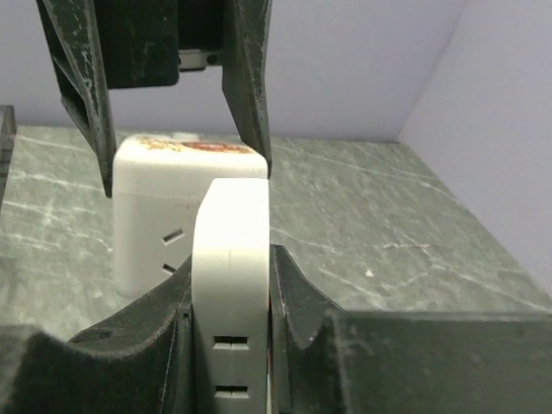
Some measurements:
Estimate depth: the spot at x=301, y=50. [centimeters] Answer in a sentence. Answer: From where the picture was taken, the spot at x=301, y=50 is about 72 centimeters away.
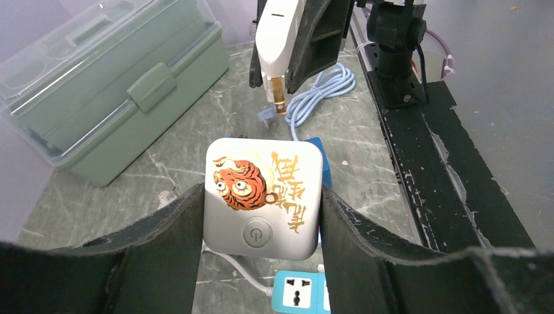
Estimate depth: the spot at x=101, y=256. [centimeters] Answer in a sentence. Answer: From where the picture was taken, the spot at x=101, y=256 is about 6 centimeters away.
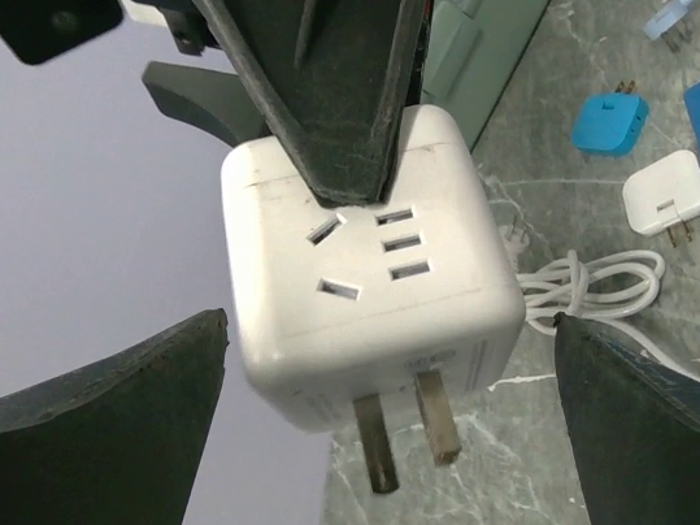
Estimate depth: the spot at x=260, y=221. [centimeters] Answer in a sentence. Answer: From where the picture was taken, the spot at x=260, y=221 is about 12 centimeters away.
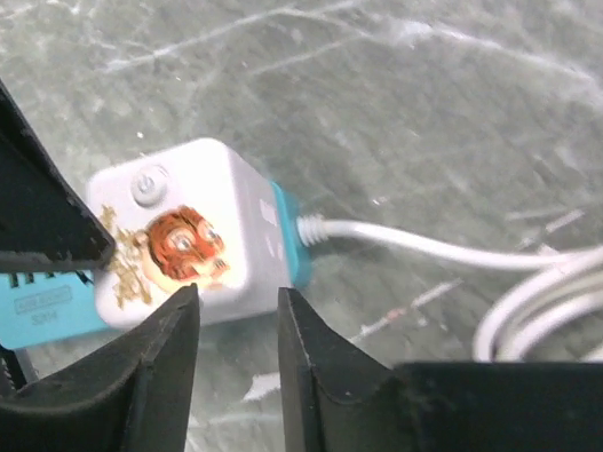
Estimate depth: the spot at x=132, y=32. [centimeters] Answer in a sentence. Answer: From where the picture was taken, the spot at x=132, y=32 is about 28 centimeters away.
